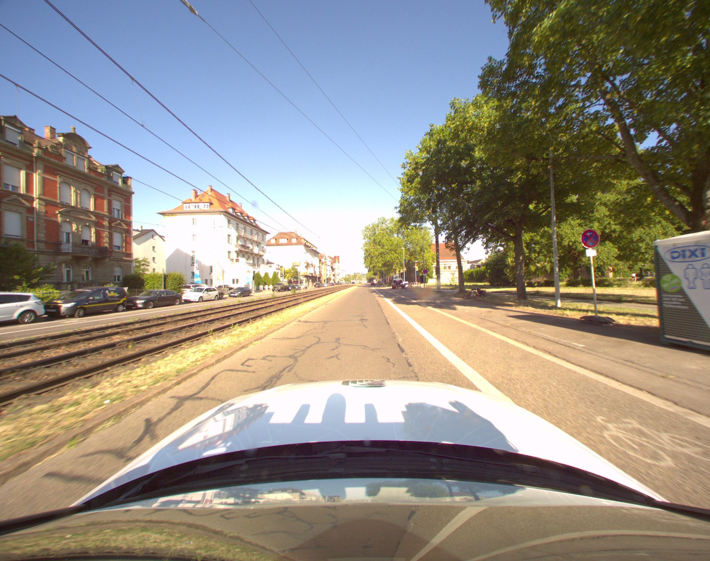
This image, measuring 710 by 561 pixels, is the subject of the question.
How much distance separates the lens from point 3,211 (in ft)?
68.1

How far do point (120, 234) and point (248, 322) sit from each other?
3142 centimetres

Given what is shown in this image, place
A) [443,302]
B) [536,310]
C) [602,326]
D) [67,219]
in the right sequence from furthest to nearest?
[67,219], [443,302], [536,310], [602,326]

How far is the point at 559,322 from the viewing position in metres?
8.65

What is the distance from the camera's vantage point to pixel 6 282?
18270mm

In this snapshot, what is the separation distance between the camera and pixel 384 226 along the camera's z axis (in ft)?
221

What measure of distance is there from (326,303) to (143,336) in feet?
38.5

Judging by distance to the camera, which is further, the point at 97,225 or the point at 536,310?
the point at 97,225

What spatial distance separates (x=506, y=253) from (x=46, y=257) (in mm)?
42526

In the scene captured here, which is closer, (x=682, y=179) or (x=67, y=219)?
(x=682, y=179)

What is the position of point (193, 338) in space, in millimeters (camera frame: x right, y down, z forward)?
(-4699, 1649, 7504)

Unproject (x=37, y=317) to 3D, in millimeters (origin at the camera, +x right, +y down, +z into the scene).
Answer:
(-17294, 2038, 14254)

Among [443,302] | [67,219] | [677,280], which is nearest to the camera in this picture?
[677,280]

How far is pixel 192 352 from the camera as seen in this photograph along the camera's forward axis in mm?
5654

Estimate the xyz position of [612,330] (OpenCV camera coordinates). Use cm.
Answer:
(687, 138, 723)

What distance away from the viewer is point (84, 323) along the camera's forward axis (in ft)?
43.1

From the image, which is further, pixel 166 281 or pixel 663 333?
pixel 166 281

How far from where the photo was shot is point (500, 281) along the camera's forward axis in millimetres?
41149

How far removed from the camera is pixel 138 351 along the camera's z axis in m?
5.66

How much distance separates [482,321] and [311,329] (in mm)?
6337

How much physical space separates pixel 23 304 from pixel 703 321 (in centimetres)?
2528

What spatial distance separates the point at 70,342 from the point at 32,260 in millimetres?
19862

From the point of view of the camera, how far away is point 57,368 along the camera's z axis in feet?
17.0
